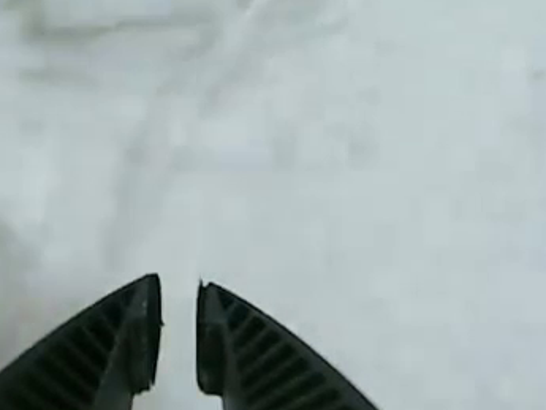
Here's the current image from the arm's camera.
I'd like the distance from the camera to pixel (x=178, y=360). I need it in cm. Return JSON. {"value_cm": 16.9}
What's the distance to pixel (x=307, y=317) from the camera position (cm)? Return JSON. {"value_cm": 17.4}
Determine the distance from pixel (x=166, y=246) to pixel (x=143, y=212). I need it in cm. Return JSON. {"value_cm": 1.1}
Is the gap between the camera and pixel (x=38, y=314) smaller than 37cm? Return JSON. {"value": true}
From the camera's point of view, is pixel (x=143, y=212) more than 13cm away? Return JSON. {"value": true}
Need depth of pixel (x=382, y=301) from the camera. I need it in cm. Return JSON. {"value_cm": 17.6}
